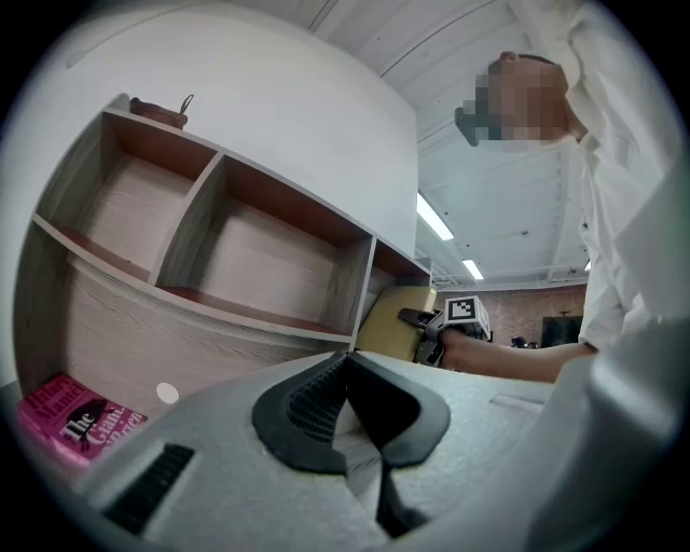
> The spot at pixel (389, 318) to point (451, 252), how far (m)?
3.558 m
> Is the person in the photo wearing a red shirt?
No, it's white.
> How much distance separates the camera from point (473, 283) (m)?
4.283 m
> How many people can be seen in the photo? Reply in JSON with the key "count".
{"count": 1}
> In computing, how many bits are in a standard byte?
Eight bits
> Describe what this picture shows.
A fisheye view past a gripper's dark jaws shows a wooden shelf unit against a white wall, a pink book at the lower left, and a person in a white shirt on the right holding a device with a black-and-white square marker.
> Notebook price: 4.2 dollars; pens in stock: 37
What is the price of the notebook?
4.2 dollars
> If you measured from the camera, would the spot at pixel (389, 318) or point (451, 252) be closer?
the spot at pixel (389, 318)
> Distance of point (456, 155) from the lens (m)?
1.351 m
